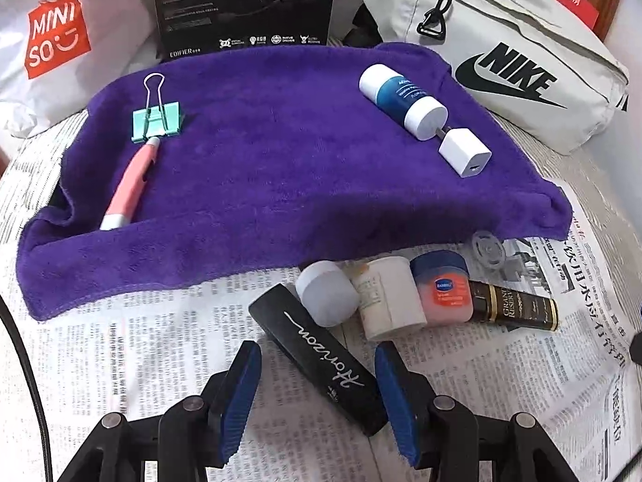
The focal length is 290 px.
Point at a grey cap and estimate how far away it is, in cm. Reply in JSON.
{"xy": [326, 294], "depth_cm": 12.1}
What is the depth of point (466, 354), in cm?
13.4
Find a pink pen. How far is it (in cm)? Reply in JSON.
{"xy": [128, 183], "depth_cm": 14.5}
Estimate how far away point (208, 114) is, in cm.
19.7
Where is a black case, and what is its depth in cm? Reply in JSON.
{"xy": [317, 358], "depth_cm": 11.8}
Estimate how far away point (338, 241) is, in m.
0.137
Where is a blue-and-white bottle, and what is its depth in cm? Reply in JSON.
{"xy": [401, 95], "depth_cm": 18.4}
